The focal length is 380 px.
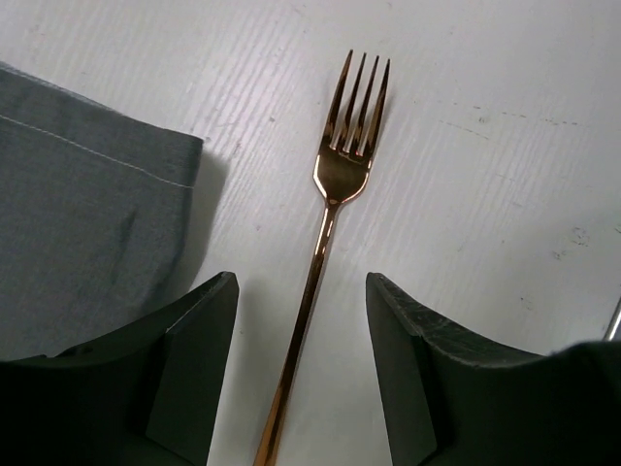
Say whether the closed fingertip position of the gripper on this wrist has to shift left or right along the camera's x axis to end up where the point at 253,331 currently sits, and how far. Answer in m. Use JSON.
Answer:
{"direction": "left", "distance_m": 0.020}

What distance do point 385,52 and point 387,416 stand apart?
14.8 cm

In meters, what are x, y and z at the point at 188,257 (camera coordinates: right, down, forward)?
(-0.054, 0.008, 0.166)

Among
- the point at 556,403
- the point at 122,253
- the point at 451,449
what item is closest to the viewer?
the point at 556,403

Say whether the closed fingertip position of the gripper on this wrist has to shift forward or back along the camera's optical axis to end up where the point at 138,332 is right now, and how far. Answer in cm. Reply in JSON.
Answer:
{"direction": "back", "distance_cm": 6.3}

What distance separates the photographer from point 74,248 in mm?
163

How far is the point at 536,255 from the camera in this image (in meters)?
0.163

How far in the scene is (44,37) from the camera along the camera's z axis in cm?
17.3

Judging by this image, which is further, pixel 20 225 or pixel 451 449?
pixel 20 225

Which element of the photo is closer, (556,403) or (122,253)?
(556,403)

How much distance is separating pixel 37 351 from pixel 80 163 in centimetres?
8.5

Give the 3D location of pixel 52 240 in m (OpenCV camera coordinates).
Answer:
(-0.113, 0.001, 0.164)

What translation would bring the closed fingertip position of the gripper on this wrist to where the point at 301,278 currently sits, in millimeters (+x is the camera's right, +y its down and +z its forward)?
(1, 1, 15)

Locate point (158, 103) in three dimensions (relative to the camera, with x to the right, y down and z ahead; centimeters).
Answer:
(-7.0, -6.1, 17.0)

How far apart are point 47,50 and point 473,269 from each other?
21.6 centimetres

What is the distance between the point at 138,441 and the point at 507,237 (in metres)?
0.155

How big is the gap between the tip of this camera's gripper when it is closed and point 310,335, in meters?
0.030

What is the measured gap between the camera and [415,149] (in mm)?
167

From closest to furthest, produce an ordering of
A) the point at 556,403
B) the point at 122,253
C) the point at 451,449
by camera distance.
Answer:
the point at 556,403 → the point at 451,449 → the point at 122,253

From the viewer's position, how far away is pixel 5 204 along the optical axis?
0.164m

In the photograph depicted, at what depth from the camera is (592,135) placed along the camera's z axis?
165 mm

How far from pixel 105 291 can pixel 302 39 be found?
142 mm

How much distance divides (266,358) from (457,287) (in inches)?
3.47

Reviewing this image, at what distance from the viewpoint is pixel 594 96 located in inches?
6.53

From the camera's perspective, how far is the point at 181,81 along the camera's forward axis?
0.560ft

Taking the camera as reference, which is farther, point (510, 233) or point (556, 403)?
point (510, 233)

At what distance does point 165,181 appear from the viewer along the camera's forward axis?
0.518 feet
